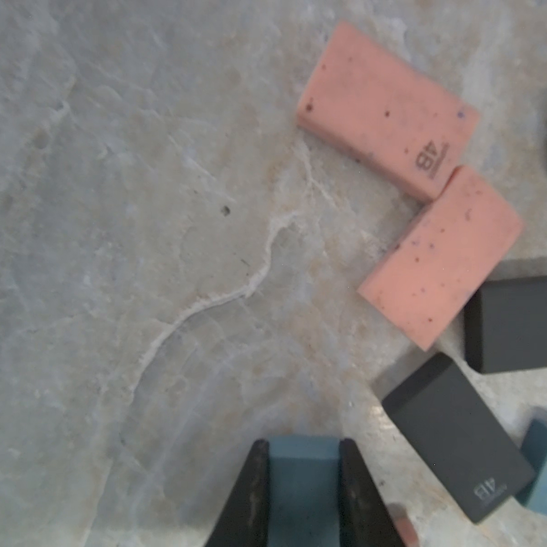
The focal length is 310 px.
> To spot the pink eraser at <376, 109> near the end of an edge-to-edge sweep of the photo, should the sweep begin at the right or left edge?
left
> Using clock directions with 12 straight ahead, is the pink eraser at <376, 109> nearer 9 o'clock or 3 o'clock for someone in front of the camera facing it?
9 o'clock
